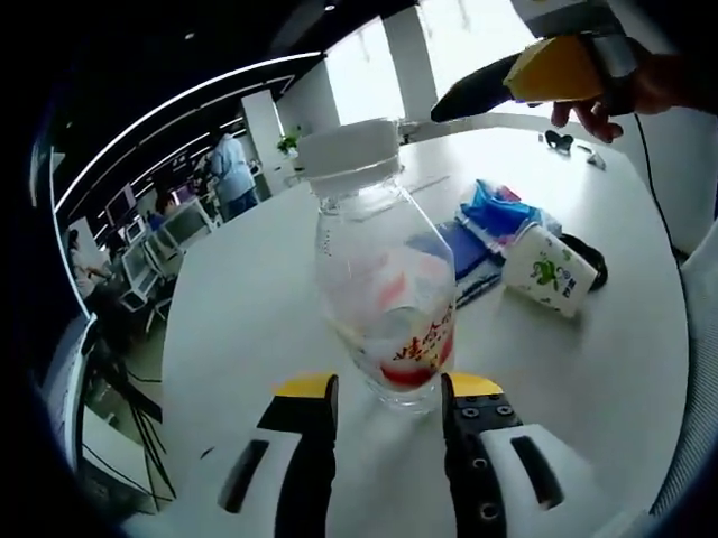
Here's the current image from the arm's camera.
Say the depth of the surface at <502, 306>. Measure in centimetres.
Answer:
21.3 cm
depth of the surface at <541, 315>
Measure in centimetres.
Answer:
19.1 cm
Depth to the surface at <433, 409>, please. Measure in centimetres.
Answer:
15.2 cm
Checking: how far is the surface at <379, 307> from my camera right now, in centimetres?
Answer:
8.3 cm
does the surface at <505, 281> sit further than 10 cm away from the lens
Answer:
yes
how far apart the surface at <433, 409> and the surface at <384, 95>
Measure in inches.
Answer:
148.3 in
